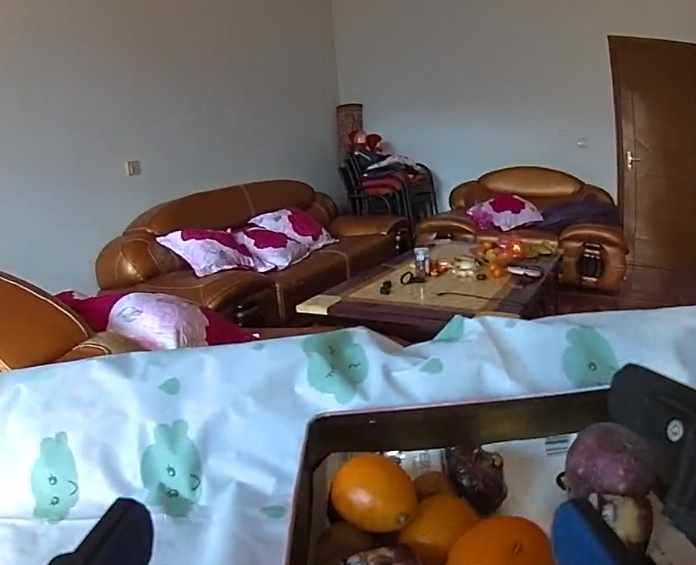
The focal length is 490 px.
Question: How far is the spot at pixel (x=599, y=552) from where the picture was taken (m)?
Answer: 0.07 metres.

Question: Pick the farther one: the spot at pixel (x=157, y=440) or the spot at pixel (x=594, y=176).
Answer: The spot at pixel (x=594, y=176).

Question: Where along the depth axis is the spot at pixel (x=316, y=486), counting from the camera (m)?
Answer: 0.25 metres.

Question: Checking: how far is the spot at pixel (x=585, y=103) from the spot at pixel (x=316, y=486) (m)?
Answer: 4.44 metres.

